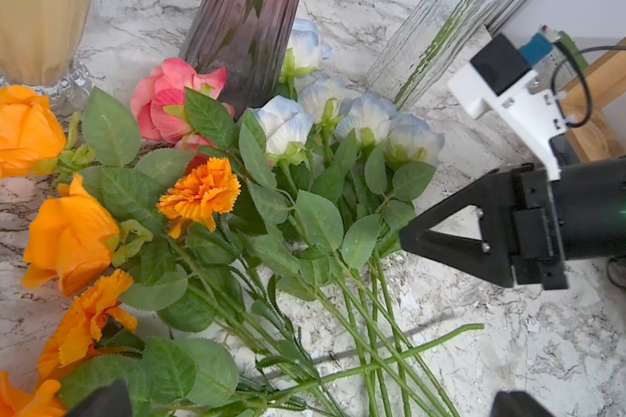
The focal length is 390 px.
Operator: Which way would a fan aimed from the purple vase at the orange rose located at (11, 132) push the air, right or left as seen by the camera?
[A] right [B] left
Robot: [B]
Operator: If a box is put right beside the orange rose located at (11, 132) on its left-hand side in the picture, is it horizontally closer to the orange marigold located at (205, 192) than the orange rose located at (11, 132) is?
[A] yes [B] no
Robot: [B]
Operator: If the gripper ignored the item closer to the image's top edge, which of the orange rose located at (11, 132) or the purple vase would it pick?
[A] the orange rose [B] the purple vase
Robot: [A]
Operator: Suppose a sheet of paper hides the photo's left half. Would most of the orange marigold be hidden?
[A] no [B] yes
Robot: [B]
